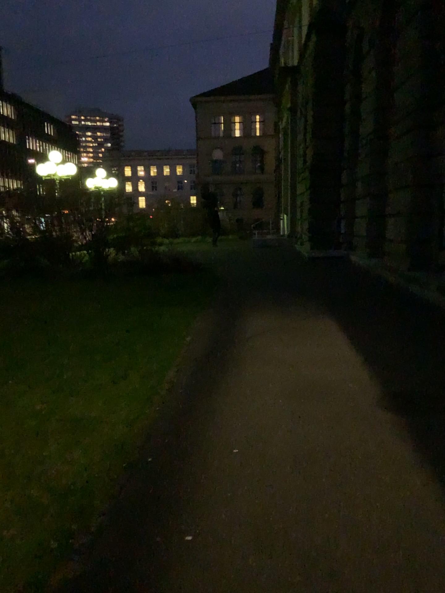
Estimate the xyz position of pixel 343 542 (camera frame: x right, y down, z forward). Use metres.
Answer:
(0.54, 1.13, 2.20)

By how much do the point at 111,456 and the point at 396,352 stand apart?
3099mm

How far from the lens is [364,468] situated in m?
2.80

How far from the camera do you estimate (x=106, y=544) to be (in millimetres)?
2236

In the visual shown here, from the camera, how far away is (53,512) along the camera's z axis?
2.46 meters

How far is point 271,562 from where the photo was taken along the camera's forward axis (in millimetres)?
2094

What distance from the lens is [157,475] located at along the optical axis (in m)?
2.82

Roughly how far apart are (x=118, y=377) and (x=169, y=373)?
473mm

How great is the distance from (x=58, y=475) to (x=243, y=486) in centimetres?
106

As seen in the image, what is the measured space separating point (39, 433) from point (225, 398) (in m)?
1.41

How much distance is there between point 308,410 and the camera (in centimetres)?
364

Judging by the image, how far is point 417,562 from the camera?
81.0 inches

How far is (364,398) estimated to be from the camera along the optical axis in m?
3.81

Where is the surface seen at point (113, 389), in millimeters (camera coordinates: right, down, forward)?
(-908, 835, 4137)

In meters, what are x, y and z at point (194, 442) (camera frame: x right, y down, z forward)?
(-0.18, 0.99, 3.21)

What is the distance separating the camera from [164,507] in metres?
2.50
